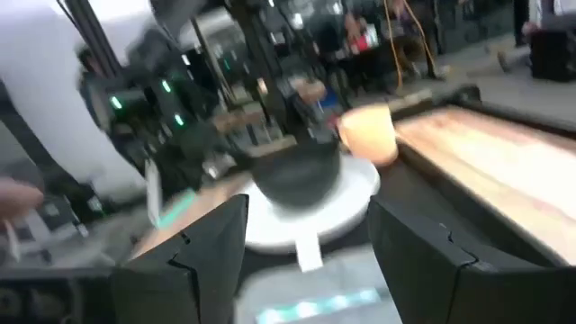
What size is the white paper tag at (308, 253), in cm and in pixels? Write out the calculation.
True span ≈ 4.3 cm
Endpoints: (305, 233), (311, 270)
Apparent span = √((311 − 305)² + (270 − 233)²) = 37 px
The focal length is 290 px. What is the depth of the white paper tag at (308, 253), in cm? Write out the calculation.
Depth = focal length × true span / apparent span = 290 × 4.3 / 37 = 33.7 cm
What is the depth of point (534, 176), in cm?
37.4
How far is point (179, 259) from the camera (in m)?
0.062
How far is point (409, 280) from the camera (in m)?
0.078
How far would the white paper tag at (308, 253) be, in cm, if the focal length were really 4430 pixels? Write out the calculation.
Depth = focal length × true span / apparent span = 4430 × 4.3 / 37 = 514.8 cm
